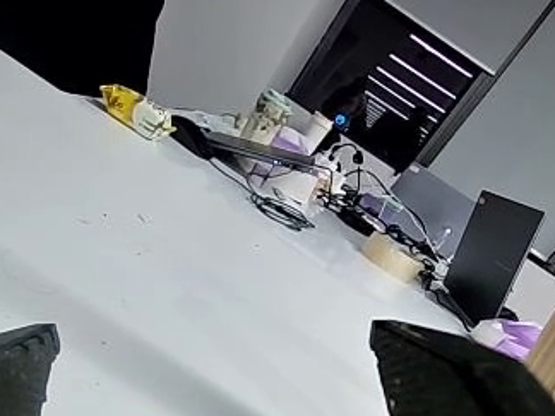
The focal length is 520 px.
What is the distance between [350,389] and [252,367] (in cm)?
10.0

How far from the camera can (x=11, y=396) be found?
0.236ft

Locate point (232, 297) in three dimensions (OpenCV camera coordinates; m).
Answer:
(-0.034, 0.067, 0.388)

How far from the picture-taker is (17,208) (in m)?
0.31

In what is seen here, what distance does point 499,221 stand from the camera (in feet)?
3.71

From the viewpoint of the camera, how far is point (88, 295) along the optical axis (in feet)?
0.87

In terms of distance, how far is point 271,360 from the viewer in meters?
0.33

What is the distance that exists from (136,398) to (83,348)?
1.36 inches

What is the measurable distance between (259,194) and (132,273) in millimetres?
594

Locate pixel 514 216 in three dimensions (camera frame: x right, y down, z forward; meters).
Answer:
(0.442, 0.025, 1.078)

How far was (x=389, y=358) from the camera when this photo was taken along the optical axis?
0.09m

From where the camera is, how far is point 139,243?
0.37 m

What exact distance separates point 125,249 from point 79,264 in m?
0.06

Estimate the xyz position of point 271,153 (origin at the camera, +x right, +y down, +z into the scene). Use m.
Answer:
(-0.014, -0.100, 1.021)

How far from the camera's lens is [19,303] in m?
0.22

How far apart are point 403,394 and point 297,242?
64.8cm

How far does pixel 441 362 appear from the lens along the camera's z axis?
7.6cm
